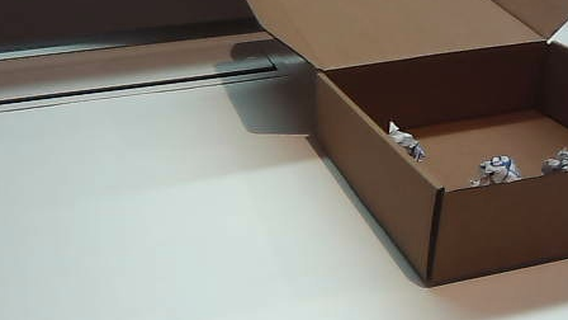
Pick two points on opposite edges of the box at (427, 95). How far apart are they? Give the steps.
Actual size ≈ 22.1 cm
Opposite edges: (325, 150), (559, 26)
Size in pixels = √((559 − 325)² + (150 − 26)²) = 265 px
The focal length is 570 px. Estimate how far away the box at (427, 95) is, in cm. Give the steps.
Depth = focal length × actual size / size in pixels = 570 × 22.1 / 265 = 47.5 cm
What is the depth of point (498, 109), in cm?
49.4
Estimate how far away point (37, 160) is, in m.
0.463
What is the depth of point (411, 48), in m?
0.464
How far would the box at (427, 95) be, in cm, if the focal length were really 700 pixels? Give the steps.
Depth = focal length × actual size / size in pixels = 700 × 22.1 / 265 = 58.4 cm
